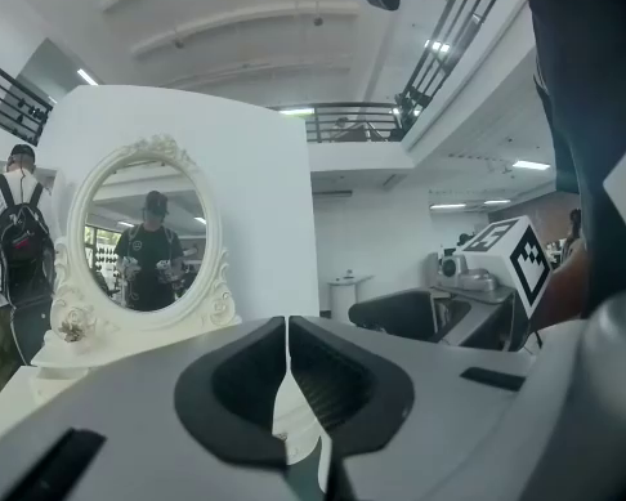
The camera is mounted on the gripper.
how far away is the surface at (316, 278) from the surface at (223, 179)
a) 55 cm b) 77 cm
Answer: b
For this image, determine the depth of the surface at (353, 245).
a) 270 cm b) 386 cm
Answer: b
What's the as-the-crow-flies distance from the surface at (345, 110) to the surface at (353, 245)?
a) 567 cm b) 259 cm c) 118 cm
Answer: b
